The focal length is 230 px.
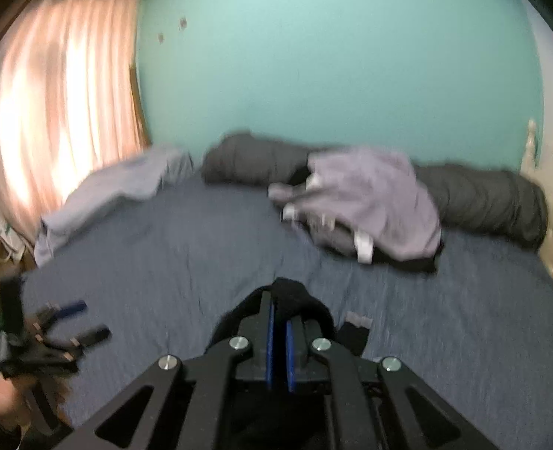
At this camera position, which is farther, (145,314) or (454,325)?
(145,314)

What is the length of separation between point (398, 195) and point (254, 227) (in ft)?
1.773

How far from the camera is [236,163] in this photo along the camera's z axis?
1132mm

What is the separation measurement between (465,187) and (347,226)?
0.627 m

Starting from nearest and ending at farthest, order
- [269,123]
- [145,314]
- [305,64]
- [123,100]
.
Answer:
[145,314] < [305,64] < [269,123] < [123,100]

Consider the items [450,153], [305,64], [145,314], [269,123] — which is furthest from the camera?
[269,123]

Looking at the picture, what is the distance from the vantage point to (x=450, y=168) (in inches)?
32.68

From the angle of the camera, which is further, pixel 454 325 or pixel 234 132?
pixel 234 132

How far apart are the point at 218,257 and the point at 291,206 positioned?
0.326 m

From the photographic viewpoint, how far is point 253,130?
1375 mm

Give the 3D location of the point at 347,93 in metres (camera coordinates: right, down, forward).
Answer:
(0.369, -0.704, 1.019)

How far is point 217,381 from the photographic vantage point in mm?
57

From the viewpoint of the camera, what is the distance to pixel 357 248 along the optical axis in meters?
0.647

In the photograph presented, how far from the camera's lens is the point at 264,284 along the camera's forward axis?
0.595 metres

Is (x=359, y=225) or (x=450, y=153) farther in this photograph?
(x=450, y=153)

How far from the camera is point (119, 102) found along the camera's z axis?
4.936 feet

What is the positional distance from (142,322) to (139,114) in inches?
80.86

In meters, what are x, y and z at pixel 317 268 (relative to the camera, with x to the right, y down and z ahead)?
(0.121, 0.127, 0.649)

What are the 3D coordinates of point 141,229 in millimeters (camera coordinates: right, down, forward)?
(-603, 12, 886)

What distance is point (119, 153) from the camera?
1.660 m

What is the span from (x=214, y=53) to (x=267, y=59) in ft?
1.424

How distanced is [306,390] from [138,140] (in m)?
2.353

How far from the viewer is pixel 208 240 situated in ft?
2.609
